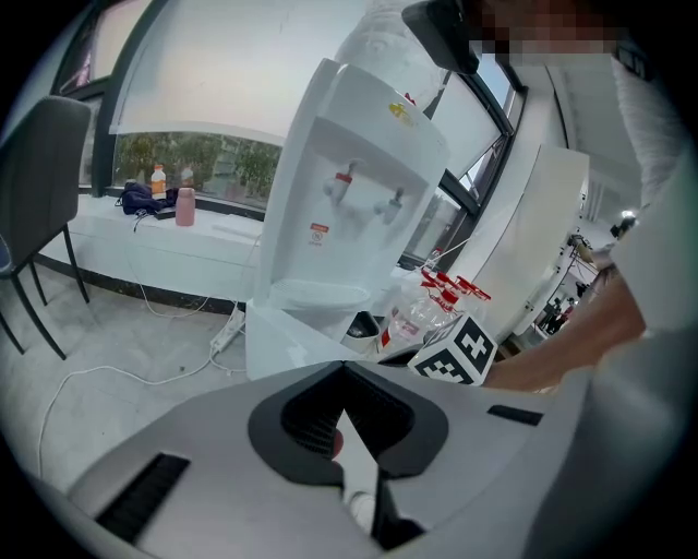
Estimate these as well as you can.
How much larger is the depth of the spot at pixel 345,200 than that of the spot at pixel 417,358? I need it in millimetres.

107

does the spot at pixel 366,155 sit closer to the lens than the spot at pixel 389,190 does

yes

Which of these is closer to the viewer: the spot at pixel 264,271 or the spot at pixel 351,146?

spot at pixel 351,146

Please give distance of the spot at pixel 389,190 from the spot at pixel 417,358. I need it in millimetres.

293

How far off is the spot at pixel 482,224 from whoever took this picture? I need it in millimetres.

1142

Between the spot at pixel 366,155 and the spot at pixel 345,200, what's the distance? I need it in millimetres.

86

